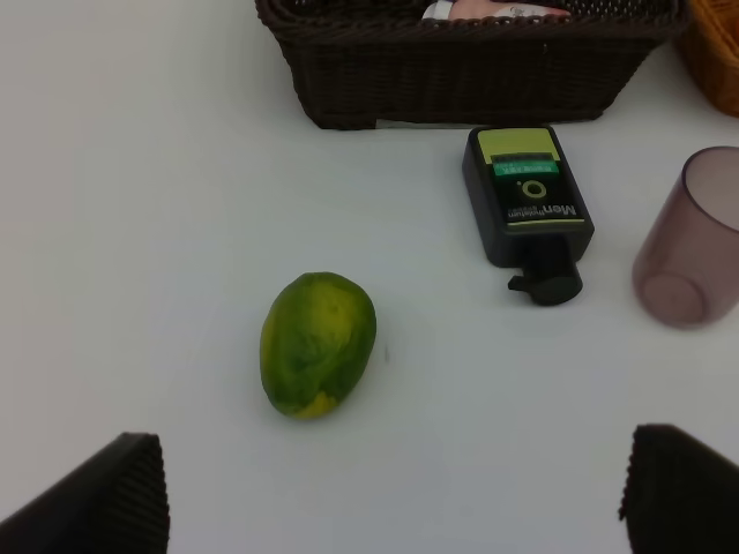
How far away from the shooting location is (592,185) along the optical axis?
51.7 cm

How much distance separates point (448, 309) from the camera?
44.2 centimetres

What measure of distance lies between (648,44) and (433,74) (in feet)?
0.483

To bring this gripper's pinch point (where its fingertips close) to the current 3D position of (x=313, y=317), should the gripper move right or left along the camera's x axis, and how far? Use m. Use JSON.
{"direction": "left", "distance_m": 0.036}

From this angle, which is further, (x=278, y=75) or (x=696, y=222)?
(x=278, y=75)

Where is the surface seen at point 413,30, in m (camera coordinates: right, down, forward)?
(0.024, -0.160, 0.450)

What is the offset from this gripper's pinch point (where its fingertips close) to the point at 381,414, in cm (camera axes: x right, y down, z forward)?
(0.0, 4.5, 27.2)

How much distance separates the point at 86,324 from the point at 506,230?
10.24 inches

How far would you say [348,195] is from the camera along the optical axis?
49.5cm

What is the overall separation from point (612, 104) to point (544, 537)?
0.362m

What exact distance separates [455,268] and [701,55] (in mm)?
301

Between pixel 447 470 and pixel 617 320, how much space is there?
0.153 m

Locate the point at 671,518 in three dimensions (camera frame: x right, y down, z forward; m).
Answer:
(0.044, 0.035, 0.106)

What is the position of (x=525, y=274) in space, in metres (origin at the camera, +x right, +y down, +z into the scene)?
(0.094, -0.005, 0.438)

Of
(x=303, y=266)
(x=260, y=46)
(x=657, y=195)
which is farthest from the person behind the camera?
(x=260, y=46)

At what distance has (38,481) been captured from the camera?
36.1 centimetres

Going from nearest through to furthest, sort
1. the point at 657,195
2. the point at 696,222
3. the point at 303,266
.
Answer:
the point at 696,222, the point at 303,266, the point at 657,195

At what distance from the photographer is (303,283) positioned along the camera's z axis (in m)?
0.378

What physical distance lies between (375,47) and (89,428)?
290 millimetres

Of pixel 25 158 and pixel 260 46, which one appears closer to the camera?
pixel 25 158

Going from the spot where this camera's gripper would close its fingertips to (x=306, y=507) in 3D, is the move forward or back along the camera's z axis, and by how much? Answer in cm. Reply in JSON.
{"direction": "forward", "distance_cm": 23.9}

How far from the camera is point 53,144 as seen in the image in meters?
0.502

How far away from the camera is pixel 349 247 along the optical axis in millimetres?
466

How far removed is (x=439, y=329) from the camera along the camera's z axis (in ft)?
1.419

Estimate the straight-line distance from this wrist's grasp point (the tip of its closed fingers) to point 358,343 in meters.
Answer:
0.243

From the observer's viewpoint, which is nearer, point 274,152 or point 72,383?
point 72,383

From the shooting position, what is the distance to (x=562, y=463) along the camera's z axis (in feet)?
1.267
